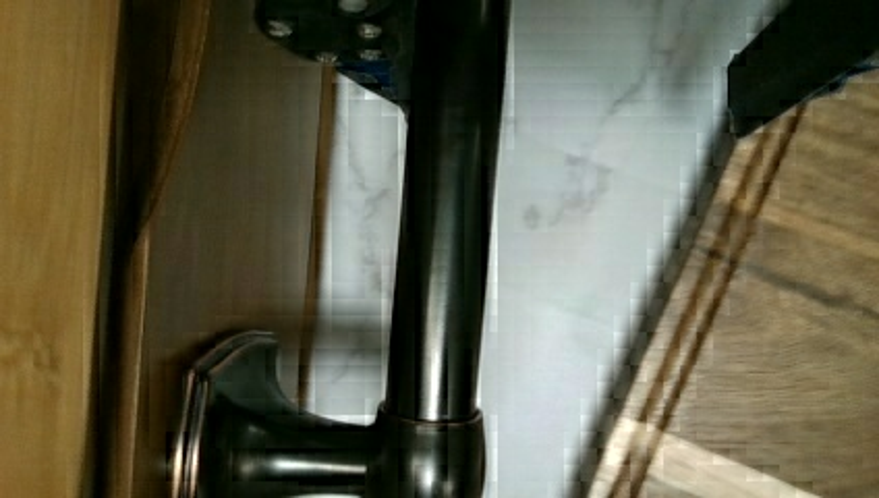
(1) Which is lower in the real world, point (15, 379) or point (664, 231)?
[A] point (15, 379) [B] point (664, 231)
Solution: B
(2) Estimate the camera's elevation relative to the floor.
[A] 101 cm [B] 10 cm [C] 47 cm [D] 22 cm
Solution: D
